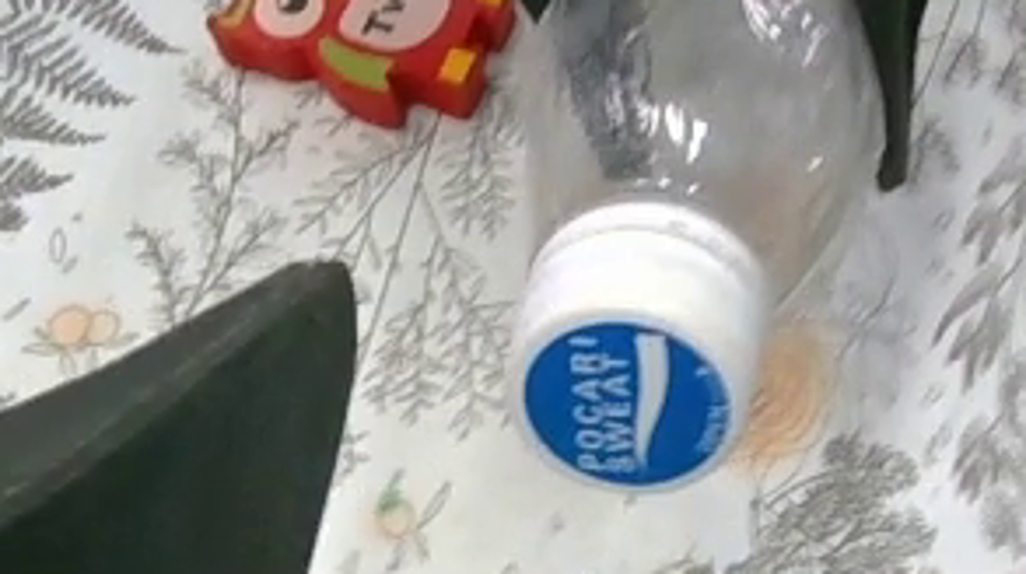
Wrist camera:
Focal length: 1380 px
Question: In physical terms, which is narrower: the red owl block located at (379,15) or the cap located at (646,316)?
Answer: the cap

Question: To bring the red owl block located at (379,15) to the cap located at (646,316), is the motion to the right or to the left in the image?
Answer: right

Question: Regarding the picture, is the red owl block located at (379,15) down or up from the cap located at (646,316)?
Answer: up

Question: Destination is the red owl block located at (379,15). Moving the cap located at (646,316) there: closer to the camera or farther from the camera?
Answer: farther

